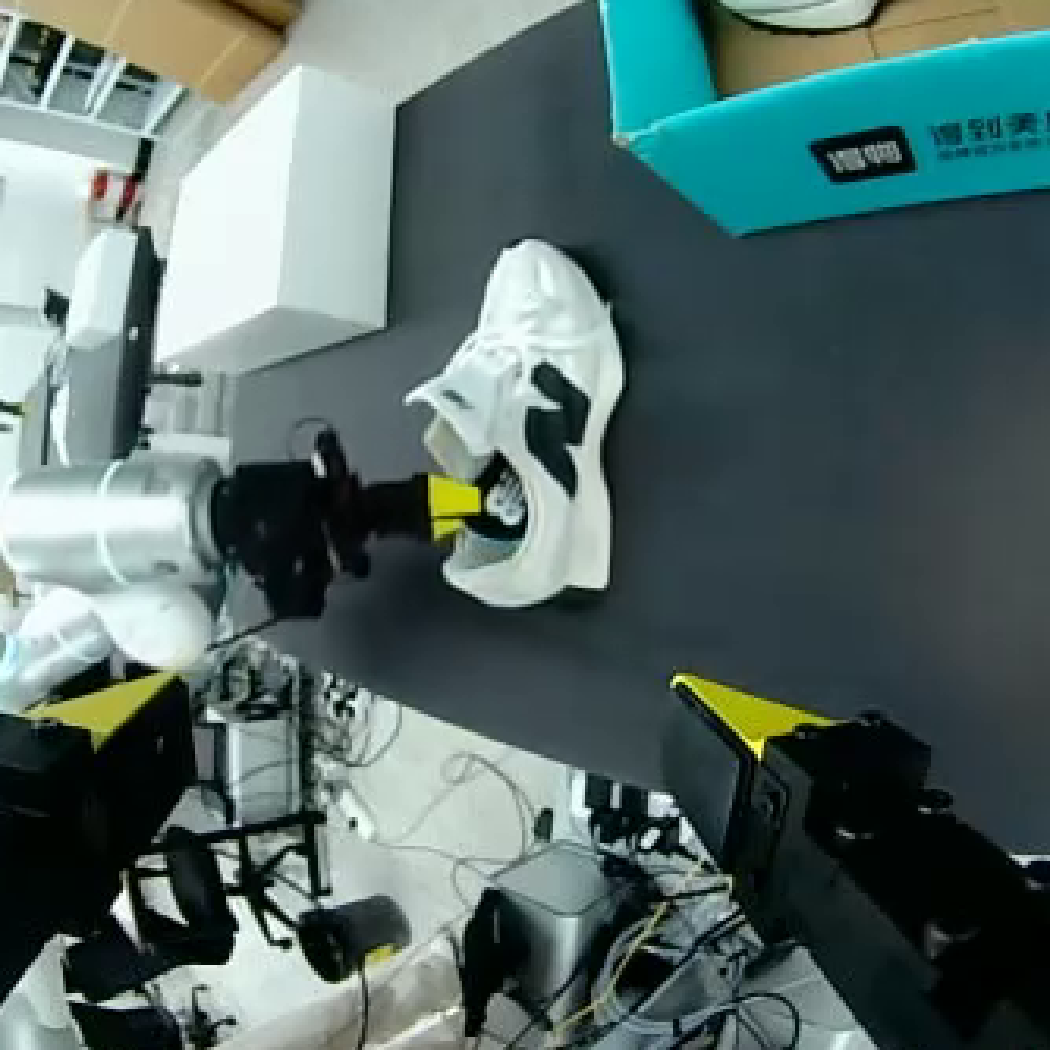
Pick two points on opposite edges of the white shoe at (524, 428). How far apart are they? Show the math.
Actual span: about 25.6 cm
Edge pixels: (490, 270), (560, 590)
Span in the image = sqrt((560 - 490)^2 + (590 - 270)^2) = 328 px
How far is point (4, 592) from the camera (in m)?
3.486
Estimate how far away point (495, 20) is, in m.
1.782
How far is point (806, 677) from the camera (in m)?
0.366
